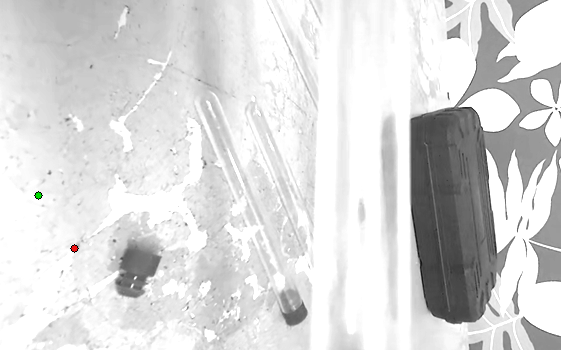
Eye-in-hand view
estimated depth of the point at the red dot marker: 0.201 meters
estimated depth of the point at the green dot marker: 0.192 meters
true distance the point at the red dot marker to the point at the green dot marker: 0.027 meters
